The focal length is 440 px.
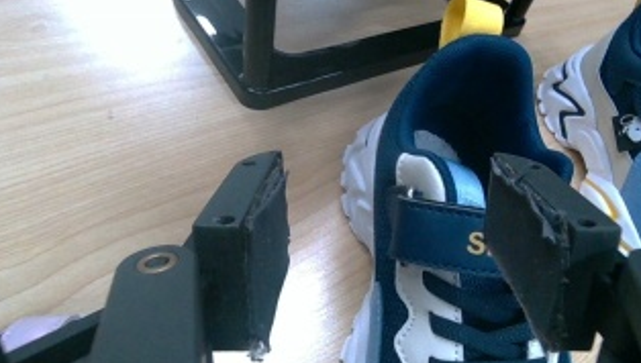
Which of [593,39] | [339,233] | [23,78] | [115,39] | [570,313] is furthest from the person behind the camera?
[593,39]

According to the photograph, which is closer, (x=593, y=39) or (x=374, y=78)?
(x=374, y=78)

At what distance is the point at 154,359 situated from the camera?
5.5 cm

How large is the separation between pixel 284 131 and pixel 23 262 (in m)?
0.143

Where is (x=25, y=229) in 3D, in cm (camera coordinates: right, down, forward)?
(-13.3, 2.2, 21.0)

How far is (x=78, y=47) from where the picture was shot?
28.6cm

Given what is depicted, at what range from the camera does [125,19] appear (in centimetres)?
31.0

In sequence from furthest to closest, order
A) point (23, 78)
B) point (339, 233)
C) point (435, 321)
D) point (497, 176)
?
point (23, 78), point (339, 233), point (435, 321), point (497, 176)

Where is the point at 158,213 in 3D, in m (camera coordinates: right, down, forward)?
(-0.079, 0.016, 0.224)

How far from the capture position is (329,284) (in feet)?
0.701

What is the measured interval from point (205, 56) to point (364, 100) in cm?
10.9

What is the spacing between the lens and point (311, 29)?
1.098 feet

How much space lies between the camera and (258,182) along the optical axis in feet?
0.302

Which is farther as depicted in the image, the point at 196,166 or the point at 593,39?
the point at 593,39

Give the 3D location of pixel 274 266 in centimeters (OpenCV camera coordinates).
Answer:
(-1.0, 1.8, 9.5)

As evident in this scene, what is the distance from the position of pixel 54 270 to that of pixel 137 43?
16.0 centimetres

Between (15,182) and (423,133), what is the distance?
7.70 inches

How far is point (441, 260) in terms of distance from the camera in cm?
13.5

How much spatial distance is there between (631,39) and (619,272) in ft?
0.814

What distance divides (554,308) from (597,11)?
48.1cm

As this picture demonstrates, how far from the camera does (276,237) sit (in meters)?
0.096

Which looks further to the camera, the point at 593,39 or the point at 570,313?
the point at 593,39

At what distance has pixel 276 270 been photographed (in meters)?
0.096
